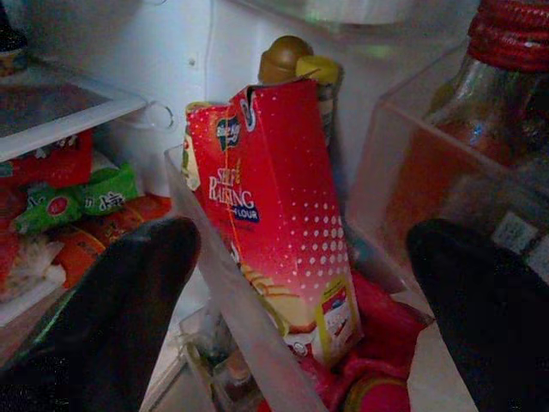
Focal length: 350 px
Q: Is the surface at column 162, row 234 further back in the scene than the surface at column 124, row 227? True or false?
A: False.
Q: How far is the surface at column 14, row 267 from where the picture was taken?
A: 42.6 cm.
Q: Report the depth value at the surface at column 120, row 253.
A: 7.1 cm.
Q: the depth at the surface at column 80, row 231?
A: 49.4 cm.
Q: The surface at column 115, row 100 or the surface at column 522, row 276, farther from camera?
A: The surface at column 115, row 100.
